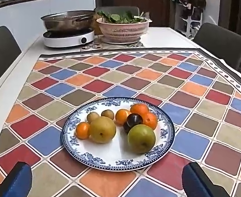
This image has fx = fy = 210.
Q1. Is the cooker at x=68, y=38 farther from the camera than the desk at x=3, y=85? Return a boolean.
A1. True

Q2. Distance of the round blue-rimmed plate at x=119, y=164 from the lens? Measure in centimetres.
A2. Roughly 32.1 cm.

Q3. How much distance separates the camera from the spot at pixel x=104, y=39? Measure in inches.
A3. The spot at pixel x=104, y=39 sits about 37.7 in away.

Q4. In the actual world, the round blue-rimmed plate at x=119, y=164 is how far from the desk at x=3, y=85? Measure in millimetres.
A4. Around 496 mm, point to point.

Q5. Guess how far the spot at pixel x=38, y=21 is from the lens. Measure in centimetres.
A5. Maybe 189.1 cm.

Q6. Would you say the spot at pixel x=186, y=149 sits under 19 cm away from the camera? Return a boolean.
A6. False

